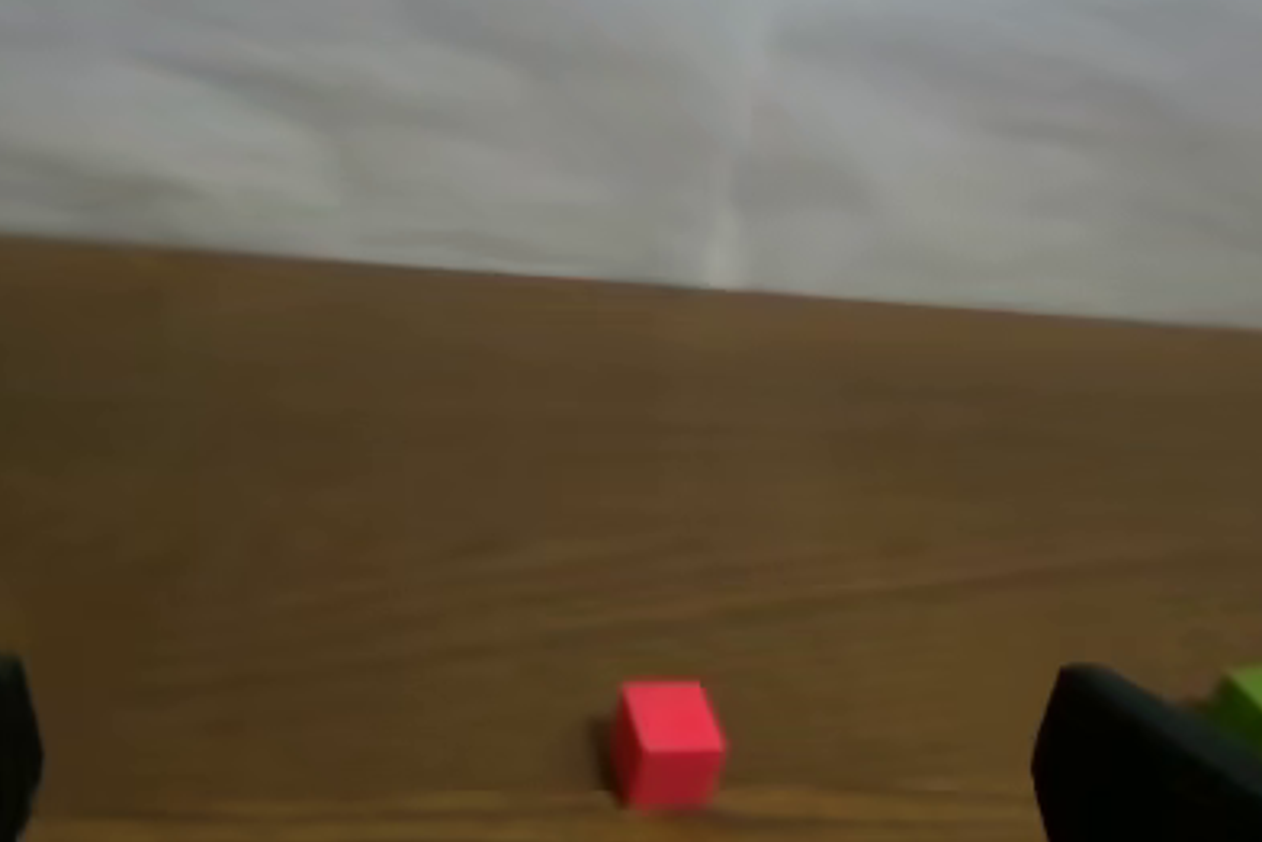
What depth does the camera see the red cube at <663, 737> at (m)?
0.309

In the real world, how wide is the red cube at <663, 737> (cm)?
3.4

